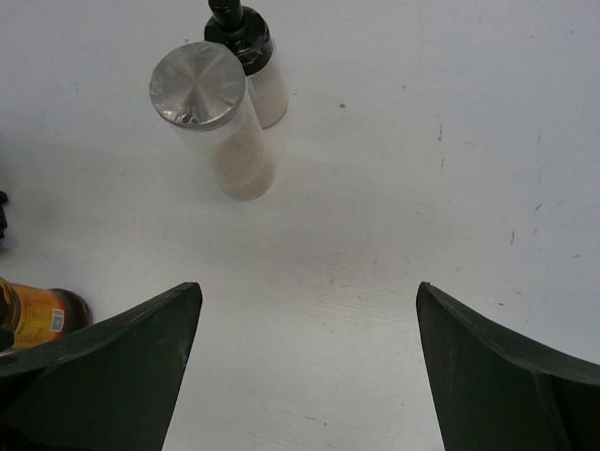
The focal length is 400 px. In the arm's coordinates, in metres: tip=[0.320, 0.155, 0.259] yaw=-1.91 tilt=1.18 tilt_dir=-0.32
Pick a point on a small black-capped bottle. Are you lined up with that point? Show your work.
Small black-capped bottle: at (248, 51)
Where the gripper would land if lowered vertically: (331, 339)
Offset right in the image ≈ -0.065 m
Offset up in the image ≈ 0.230 m
Image right, in the arm's axes = (cos(yaw), sin(yaw)) = (cos(-1.91), sin(-1.91)) = (-0.333, -0.943)
Image up, in the arm's axes = (-sin(yaw), cos(yaw)) = (0.943, -0.333)
Move = offset right · image right + offset up · image up = -0.065 · (-0.333, -0.943) + 0.230 · (0.943, -0.333) = (0.239, -0.015) m
Target = tip + move = (0.320, 0.155) + (0.239, -0.015) = (0.559, 0.140) m
Distance to move = √(0.239² + (-0.015)²) = 0.239 m
Lined up (within 0.02 m)? 0.239 ≥ 0.02, so no
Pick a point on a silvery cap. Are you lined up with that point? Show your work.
Silvery cap: at (207, 111)
Where the gripper would land if lowered vertically: (331, 339)
Offset right in the image ≈ -0.080 m
Offset up in the image ≈ 0.142 m
Image right, in the arm's axes = (cos(yaw), sin(yaw)) = (cos(-1.91), sin(-1.91)) = (-0.333, -0.943)
Image up, in the arm's axes = (-sin(yaw), cos(yaw)) = (0.943, -0.333)
Move = offset right · image right + offset up · image up = -0.080 · (-0.333, -0.943) + 0.142 · (0.943, -0.333) = (0.161, 0.028) m
Target = tip + move = (0.320, 0.155) + (0.161, 0.028) = (0.481, 0.183) m
Distance to move = √(0.161² + 0.028²) = 0.163 m
Lined up (within 0.02 m)? 0.163 ≥ 0.02, so no
